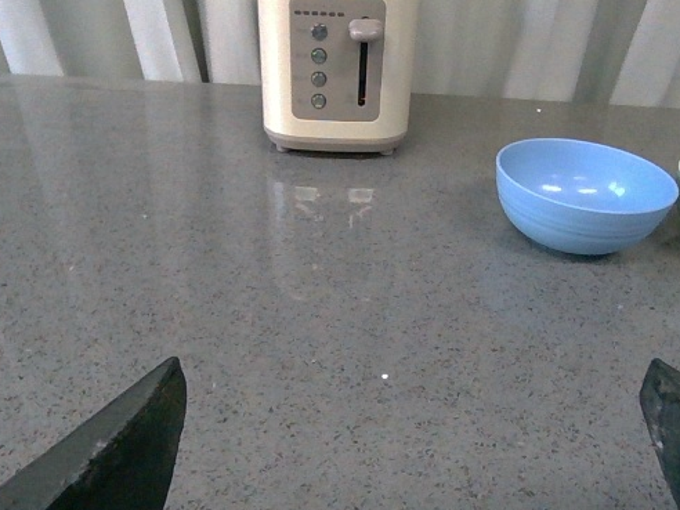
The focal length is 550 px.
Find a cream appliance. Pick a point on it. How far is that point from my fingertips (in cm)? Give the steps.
Where the fingertips would meet: pixel (403, 378), depth ≈ 10.2 cm
Cream appliance: pixel (335, 2), depth ≈ 48.1 cm
Forward = object depth - fingertip depth = 48.1 - 10.2 = 37.9 cm
Right of the fingertips ≈ -2.6 cm
Down from the fingertips ≈ -24.9 cm
Distance = √(forward² + right² + down²) = √(37.9² + (-2.6)² + (-24.9)²) = 45.4 cm
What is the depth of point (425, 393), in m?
0.299
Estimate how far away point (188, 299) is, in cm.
36.4
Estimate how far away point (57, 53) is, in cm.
79.0
